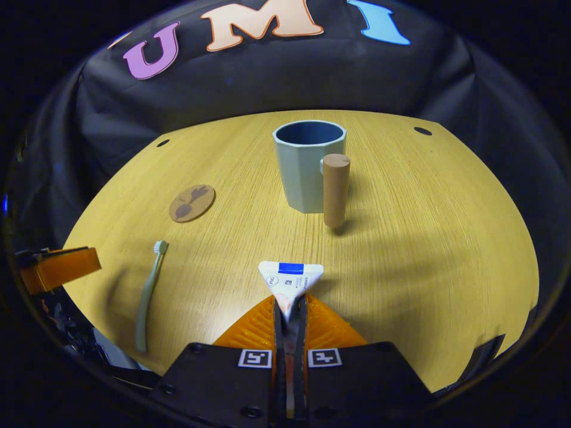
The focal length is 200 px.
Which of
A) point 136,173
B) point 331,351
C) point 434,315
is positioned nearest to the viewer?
point 331,351

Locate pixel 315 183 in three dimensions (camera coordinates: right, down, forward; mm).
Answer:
(31, -36, 195)

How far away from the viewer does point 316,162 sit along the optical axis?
17.4 cm

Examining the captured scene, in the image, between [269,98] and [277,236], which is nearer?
[277,236]

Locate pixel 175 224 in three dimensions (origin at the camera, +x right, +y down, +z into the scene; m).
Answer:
(-0.165, 0.018, 0.253)

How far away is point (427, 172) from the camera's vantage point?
25.7 centimetres

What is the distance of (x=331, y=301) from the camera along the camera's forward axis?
0.507 feet

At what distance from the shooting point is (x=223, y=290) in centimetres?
17.6

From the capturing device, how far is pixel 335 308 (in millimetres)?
149

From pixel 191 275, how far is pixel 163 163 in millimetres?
385

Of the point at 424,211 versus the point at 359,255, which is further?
the point at 424,211

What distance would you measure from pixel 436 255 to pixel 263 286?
195 mm

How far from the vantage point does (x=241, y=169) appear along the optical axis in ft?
1.067

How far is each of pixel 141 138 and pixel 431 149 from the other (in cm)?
100.9

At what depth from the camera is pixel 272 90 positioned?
493 mm

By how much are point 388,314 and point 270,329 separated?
0.378 feet

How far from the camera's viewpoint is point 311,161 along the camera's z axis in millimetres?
174

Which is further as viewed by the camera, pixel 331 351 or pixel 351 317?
pixel 351 317

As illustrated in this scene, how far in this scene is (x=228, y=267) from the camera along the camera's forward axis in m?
0.195

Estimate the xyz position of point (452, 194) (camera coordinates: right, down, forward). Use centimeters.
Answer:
(26.7, -3.9, 21.6)

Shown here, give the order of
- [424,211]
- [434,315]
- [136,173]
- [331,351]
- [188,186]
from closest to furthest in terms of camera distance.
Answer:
[331,351]
[434,315]
[424,211]
[188,186]
[136,173]

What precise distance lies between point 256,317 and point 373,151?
34.8 centimetres

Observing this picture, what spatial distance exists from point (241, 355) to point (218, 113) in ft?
2.379
